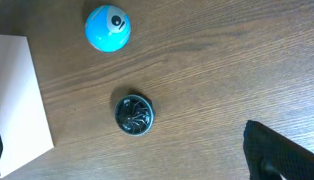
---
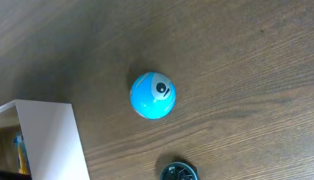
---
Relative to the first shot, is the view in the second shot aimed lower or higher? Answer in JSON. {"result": "higher"}
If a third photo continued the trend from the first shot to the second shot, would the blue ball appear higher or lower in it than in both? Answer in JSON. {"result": "lower"}
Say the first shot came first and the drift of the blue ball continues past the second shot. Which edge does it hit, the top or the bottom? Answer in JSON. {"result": "the bottom"}
